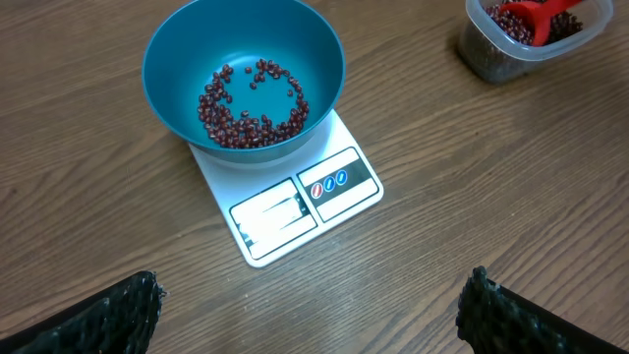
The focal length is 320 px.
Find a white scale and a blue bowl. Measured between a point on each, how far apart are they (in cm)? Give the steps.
White scale: pixel (287, 197), depth ≈ 31.1 cm
Blue bowl: pixel (219, 32), depth ≈ 31.6 cm
Difference in the image plane ≈ 17.7 cm
Depth difference = 31.6 - 31.1 = 0.5 cm
Total distance = √(difference in the image plane² + depth difference²) = √(17.7² + 0.5²) = 17.7 cm
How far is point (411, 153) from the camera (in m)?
0.358
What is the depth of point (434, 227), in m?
0.328
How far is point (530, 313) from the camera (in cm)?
7.0
